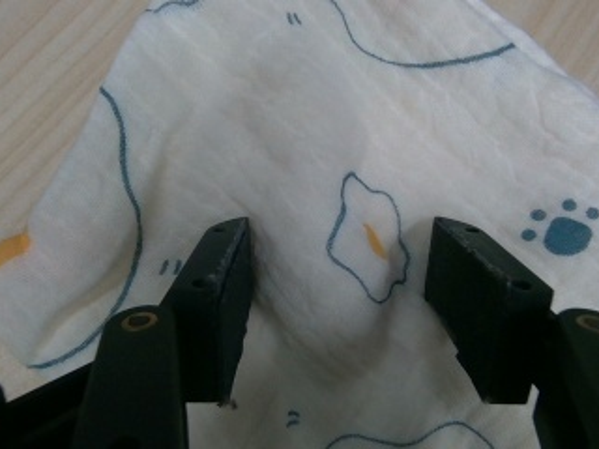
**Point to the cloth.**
(302, 122)

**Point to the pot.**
I can't spot any pot.

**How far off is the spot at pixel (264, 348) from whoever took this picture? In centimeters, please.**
8.9 centimetres.

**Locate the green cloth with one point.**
I don't see a green cloth.

